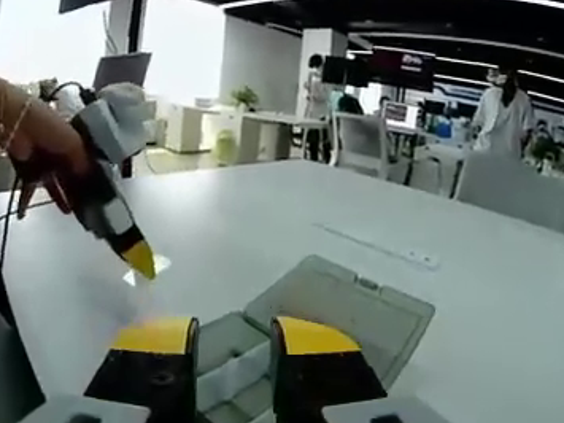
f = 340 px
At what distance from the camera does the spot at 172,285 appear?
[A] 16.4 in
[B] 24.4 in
[A]
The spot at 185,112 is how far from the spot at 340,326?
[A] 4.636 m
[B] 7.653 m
[A]
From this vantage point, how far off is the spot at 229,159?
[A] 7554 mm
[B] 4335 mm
[B]
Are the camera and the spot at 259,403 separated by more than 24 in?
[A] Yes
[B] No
[B]
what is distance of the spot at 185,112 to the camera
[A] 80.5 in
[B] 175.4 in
[B]
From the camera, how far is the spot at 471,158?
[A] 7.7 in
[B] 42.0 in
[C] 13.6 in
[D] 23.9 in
[B]
